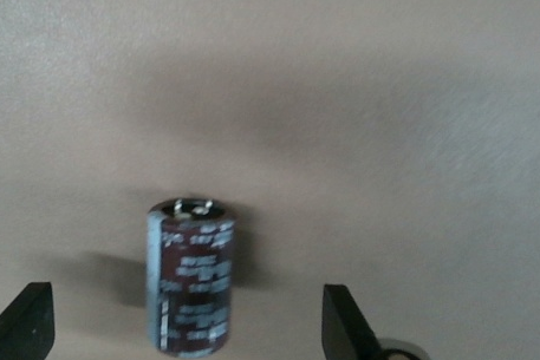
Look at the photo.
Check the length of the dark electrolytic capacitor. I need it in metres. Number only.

0.052

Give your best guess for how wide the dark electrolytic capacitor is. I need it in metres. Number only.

0.028

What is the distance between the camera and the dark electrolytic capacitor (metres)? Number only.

0.143

